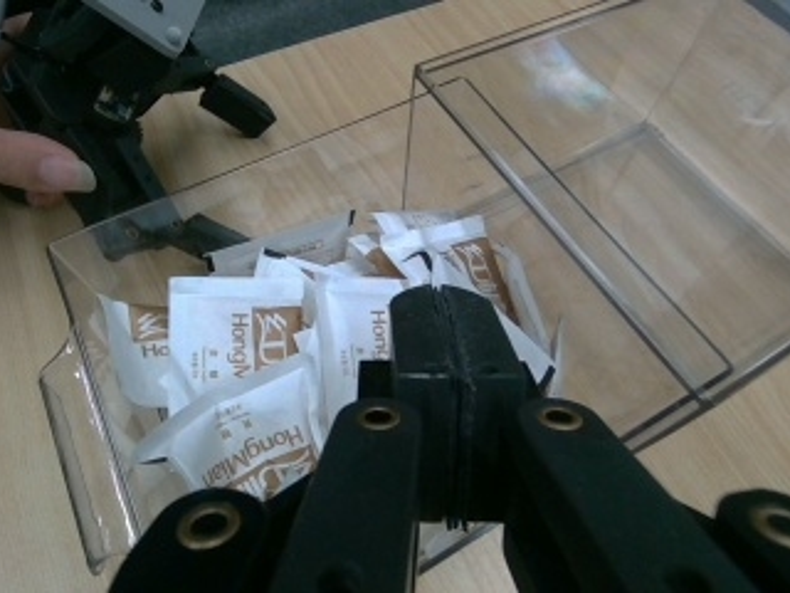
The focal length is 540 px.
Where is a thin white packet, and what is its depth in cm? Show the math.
Position in the image: (235, 315)
Edges: (171, 337), (290, 337)
Size in the image = 290 − 171 = 119 px
Actual size ≈ 4.2 cm
Distance from the camera = focal length × actual size / size in the image = 540 × 4.2 / 119 = 19.1 cm
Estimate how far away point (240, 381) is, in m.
0.18
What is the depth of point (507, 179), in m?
0.18
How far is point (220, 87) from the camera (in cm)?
30.3
